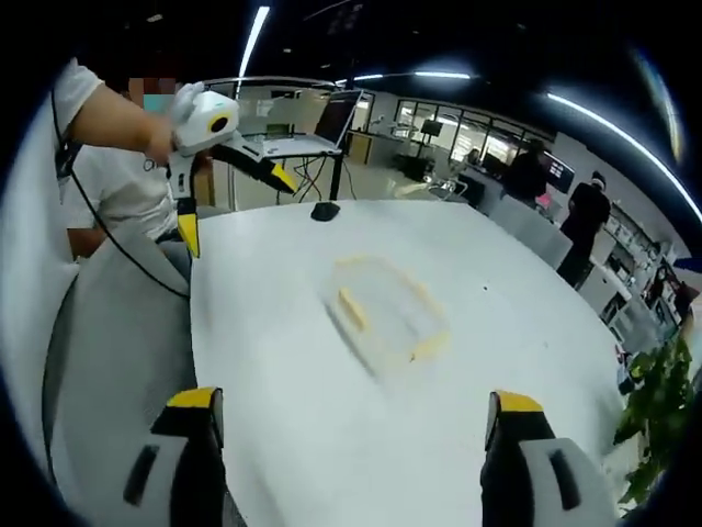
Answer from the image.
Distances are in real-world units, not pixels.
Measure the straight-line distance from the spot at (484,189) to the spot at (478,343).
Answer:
3742 mm
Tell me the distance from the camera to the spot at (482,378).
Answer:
298 mm
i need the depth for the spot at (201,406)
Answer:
73 mm
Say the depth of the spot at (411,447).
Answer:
212 mm
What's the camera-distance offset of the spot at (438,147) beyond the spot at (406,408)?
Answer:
4297 mm
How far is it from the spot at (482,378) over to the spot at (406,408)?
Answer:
143 mm
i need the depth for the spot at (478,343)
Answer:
355 mm
